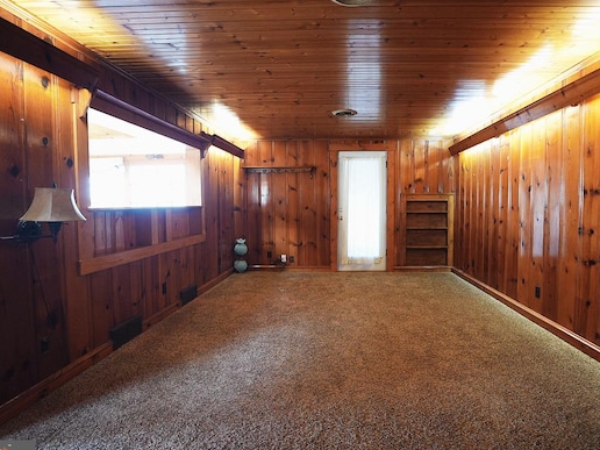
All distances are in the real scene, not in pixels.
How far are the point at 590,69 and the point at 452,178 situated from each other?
9.39 ft

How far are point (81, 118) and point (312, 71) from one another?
1.72m

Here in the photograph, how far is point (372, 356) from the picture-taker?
89.4 inches

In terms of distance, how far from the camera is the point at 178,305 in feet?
11.6

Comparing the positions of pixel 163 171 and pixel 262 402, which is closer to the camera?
pixel 262 402

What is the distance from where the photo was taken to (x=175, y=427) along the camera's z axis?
165 centimetres

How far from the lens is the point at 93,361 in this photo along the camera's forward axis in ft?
7.76

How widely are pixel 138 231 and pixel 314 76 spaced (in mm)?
2091

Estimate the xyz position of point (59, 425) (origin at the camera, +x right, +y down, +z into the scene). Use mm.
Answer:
(-1230, 1033, 1726)

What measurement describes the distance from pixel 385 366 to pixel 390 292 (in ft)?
6.24

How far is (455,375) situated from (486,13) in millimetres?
2248

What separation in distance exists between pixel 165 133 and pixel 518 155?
373cm

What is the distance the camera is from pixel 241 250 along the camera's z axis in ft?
16.6

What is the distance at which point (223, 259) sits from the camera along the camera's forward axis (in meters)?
4.85

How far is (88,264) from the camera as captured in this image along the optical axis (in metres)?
2.32

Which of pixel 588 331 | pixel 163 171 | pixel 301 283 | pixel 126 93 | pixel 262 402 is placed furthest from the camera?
pixel 163 171

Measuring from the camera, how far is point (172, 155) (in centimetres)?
643

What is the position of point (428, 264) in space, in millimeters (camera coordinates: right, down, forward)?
(2243, 680, 5114)

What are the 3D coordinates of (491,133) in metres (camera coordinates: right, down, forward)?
(2.32, -1.11, 3.46)

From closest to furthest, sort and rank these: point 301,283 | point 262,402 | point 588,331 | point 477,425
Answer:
point 477,425 → point 262,402 → point 588,331 → point 301,283

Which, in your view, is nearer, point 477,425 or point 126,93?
point 477,425

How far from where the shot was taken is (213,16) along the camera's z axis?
6.00 ft
